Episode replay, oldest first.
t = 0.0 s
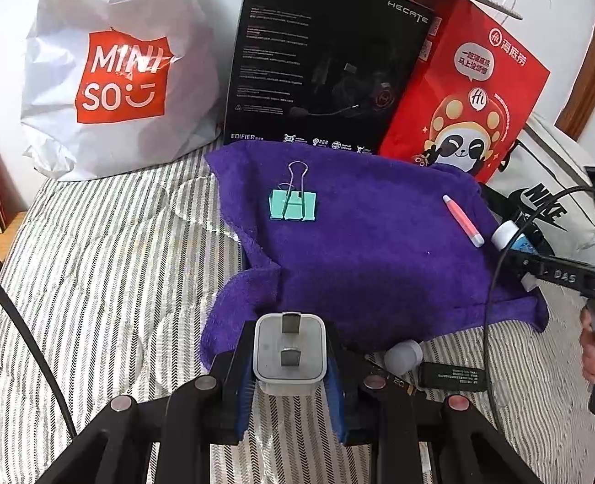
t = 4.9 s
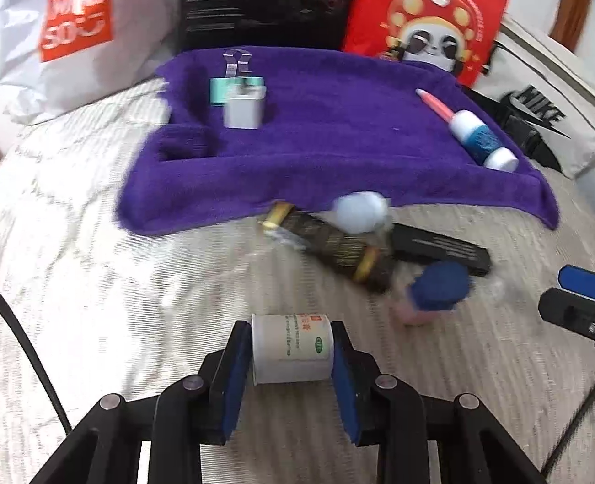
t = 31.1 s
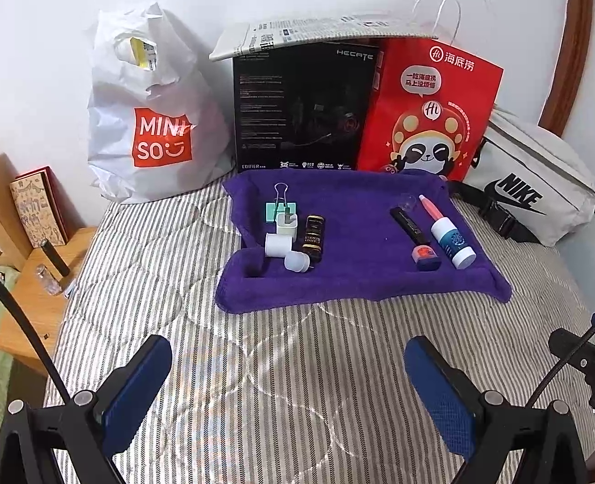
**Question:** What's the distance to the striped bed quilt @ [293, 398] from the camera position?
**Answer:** 236 millimeters

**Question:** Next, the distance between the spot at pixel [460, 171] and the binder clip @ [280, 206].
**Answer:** 373 millimeters

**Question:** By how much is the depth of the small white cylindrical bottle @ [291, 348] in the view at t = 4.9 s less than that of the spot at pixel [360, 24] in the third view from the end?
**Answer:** 134 millimeters

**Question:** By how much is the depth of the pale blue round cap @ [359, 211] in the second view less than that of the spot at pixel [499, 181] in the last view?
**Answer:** 282 millimeters

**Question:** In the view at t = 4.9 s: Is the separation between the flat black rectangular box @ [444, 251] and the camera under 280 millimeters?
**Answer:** Yes

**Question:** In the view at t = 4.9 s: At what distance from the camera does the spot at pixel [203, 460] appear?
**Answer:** 88 millimeters

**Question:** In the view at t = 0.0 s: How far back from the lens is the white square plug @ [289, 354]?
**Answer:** 91 millimeters

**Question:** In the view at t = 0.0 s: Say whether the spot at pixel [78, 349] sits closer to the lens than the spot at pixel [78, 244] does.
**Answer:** Yes

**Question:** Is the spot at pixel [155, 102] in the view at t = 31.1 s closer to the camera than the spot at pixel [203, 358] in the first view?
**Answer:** No

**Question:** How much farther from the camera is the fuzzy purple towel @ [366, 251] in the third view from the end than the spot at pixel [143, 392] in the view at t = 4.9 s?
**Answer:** 156 millimeters

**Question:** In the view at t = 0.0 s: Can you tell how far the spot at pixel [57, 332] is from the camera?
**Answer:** 144 millimeters

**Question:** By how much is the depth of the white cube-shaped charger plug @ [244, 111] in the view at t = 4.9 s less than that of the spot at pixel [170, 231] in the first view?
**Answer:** 37 millimeters

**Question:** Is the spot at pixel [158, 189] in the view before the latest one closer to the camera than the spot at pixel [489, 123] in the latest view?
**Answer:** Yes

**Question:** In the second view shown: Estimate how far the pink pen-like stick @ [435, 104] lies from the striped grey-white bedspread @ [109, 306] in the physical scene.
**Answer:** 373 millimeters

